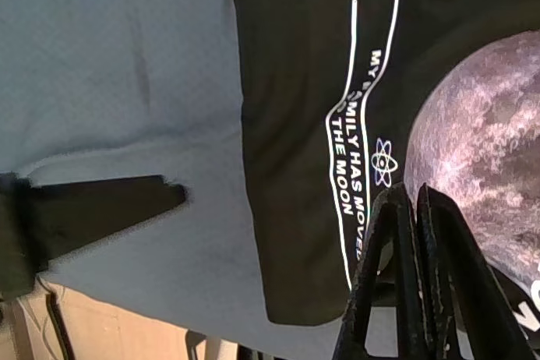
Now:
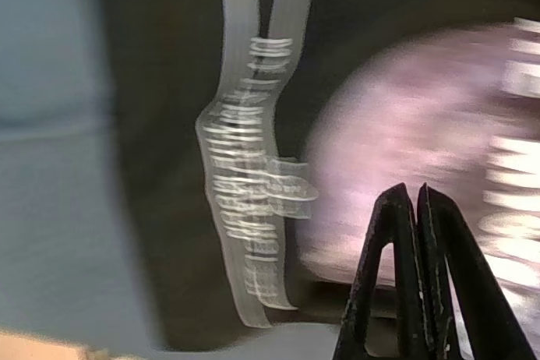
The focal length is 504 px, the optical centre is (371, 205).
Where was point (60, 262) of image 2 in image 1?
[194, 248]
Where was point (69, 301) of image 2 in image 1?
[197, 283]
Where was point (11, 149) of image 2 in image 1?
[168, 152]
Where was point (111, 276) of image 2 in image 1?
[232, 261]
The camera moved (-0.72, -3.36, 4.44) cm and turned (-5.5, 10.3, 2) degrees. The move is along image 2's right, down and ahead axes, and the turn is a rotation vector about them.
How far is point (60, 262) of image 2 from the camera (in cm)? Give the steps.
Same point in image 1: (194, 248)
Lens distortion: small
Without the rotation = (194, 248) rotated by (5.5, -10.3, -2) degrees = (86, 209)
Parallax in y = 209 - 262 = -53 px
Pixels from centre = 209 - 205 = 4 px
Depth = (focal length * move down - pixels from centre * move ahead) / parallax = (504 * (-3.36) - 4 * 4.44) / (-53) = (-1693.44 - 17.76) / (-53) = -1711.2 / (-53) = 32.3 cm
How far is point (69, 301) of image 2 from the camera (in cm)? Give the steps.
Same point in image 1: (197, 283)
Lens distortion: small
Without the rotation = (197, 283) rotated by (5.5, -10.3, -2) degrees = (93, 246)
Parallax in y = 246 - 301 = -55 px
Pixels from centre = 246 - 205 = 41 px
Depth = (focal length * move down - pixels from centre * move ahead) / parallax = (504 * (-3.36) - 41 * 4.44) / (-55) = (-1693.44 - 182.04) / (-55) = -1875.48 / (-55) = 34.1 cm
